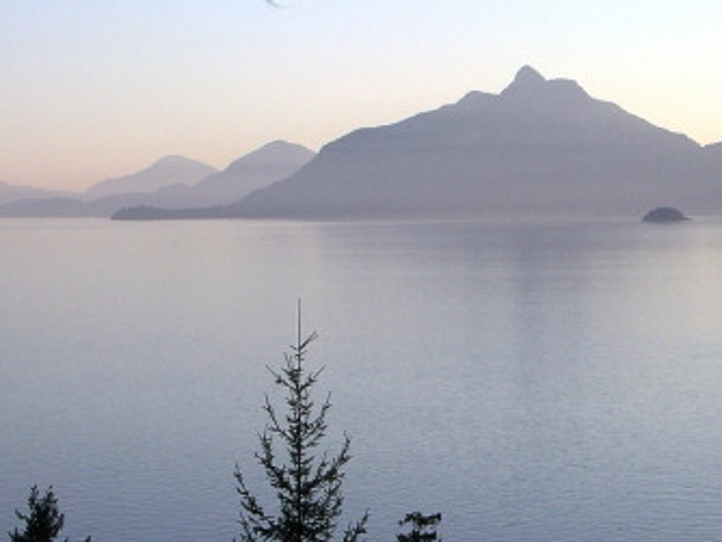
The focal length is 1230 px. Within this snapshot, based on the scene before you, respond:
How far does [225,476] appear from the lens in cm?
5378

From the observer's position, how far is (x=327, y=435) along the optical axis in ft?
202

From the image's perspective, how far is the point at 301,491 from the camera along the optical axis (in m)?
16.9

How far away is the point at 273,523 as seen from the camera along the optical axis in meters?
17.2

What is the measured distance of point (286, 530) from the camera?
54.7ft
